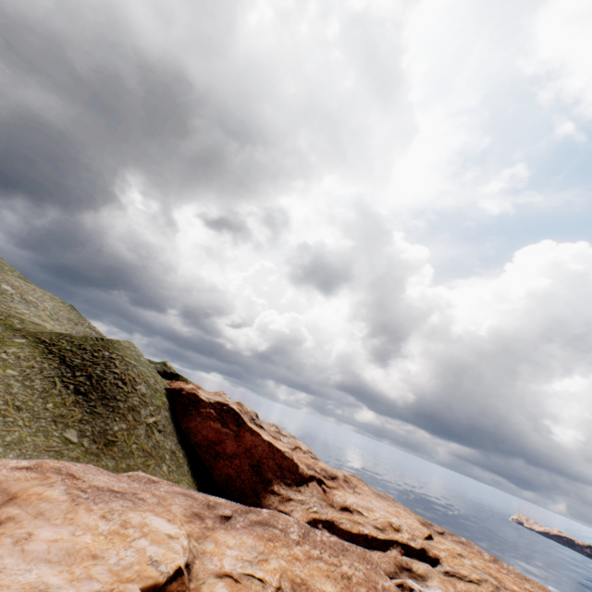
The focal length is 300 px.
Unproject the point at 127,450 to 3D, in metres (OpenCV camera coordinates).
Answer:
(-16.73, 15.26, 29.33)

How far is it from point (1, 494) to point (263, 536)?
18.4m

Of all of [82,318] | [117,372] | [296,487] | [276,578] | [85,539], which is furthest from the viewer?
[82,318]

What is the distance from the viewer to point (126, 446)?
96.9ft

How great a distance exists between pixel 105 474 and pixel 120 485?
1.81 m

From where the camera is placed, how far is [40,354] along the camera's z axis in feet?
108

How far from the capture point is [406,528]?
40000 millimetres

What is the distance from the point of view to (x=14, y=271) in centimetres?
7556

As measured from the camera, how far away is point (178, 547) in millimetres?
18828

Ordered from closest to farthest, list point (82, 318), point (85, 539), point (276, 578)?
point (85, 539) < point (276, 578) < point (82, 318)

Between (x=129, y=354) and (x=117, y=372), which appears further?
(x=129, y=354)

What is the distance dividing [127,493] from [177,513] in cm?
405

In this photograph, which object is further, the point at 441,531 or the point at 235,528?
the point at 441,531

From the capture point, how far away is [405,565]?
93.7 ft

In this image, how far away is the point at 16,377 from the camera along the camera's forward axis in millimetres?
28281

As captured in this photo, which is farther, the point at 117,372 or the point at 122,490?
the point at 117,372

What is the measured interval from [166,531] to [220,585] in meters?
4.81

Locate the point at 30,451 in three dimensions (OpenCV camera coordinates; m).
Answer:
(-20.23, 11.90, 22.59)

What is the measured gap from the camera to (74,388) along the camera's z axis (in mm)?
30891

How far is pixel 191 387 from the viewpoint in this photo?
46.2m

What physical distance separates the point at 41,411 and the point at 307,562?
26443mm

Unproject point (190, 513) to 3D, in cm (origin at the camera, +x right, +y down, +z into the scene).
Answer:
(-847, 1742, 2367)

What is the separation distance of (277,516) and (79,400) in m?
22.9
